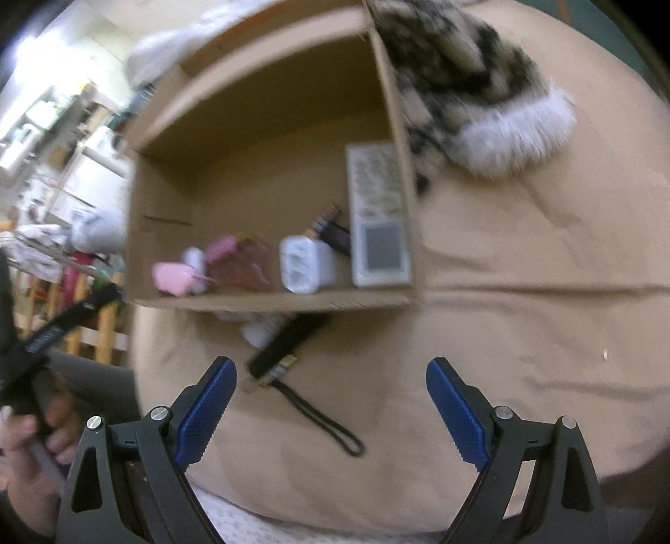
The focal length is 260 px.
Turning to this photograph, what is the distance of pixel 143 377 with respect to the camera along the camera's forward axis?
0.298 metres

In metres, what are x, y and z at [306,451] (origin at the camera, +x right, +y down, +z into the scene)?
(-0.023, 0.136, 0.187)

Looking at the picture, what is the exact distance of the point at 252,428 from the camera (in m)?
0.211

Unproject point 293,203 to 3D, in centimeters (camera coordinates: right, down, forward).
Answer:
(-4.0, -8.6, 24.3)

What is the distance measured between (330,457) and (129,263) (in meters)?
0.278

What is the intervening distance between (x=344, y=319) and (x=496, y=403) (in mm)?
140

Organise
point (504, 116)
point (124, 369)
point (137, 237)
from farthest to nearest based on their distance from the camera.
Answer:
point (124, 369) → point (137, 237) → point (504, 116)

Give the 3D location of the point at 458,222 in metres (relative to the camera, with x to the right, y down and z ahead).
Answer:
(0.108, -0.058, 0.199)

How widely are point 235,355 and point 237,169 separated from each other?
0.214m

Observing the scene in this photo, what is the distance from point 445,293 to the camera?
0.614 ft

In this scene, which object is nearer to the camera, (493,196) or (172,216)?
(493,196)

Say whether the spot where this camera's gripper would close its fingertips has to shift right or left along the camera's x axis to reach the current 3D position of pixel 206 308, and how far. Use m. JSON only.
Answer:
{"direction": "left", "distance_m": 0.088}

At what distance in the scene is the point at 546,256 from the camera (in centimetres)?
15.9

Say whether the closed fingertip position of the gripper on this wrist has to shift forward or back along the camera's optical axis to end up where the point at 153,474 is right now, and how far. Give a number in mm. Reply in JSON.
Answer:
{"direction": "back", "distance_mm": 88}

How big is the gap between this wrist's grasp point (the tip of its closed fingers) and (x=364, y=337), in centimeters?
7.5

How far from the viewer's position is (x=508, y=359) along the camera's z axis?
0.153 m

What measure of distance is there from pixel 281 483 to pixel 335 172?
11.62 inches

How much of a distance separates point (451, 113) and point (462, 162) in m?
0.056

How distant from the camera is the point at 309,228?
0.236 metres

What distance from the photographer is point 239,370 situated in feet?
0.770

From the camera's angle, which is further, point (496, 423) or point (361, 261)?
point (361, 261)

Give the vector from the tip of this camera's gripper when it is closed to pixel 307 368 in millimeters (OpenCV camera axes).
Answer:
(-23, 30, 82)

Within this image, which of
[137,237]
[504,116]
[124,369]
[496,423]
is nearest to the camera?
[496,423]

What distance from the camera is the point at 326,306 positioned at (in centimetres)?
12.9

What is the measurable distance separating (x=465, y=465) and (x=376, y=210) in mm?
207

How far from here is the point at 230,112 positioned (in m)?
0.189
